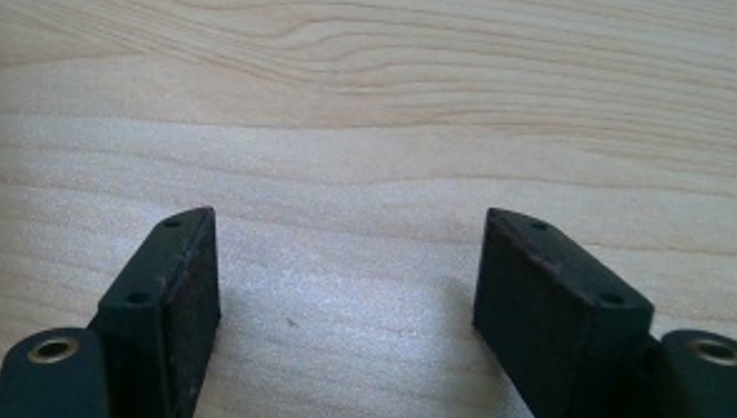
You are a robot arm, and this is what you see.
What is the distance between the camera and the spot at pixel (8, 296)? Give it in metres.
Somewhere near 0.105 metres.
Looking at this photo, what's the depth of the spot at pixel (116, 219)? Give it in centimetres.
It's about 11.7 centimetres away.
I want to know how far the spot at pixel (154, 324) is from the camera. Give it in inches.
2.5 inches from the camera.
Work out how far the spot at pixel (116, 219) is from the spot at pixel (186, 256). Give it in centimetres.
Best guess: 5.0 centimetres.
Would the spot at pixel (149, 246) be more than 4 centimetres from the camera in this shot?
Yes.
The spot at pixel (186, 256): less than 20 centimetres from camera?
Yes.
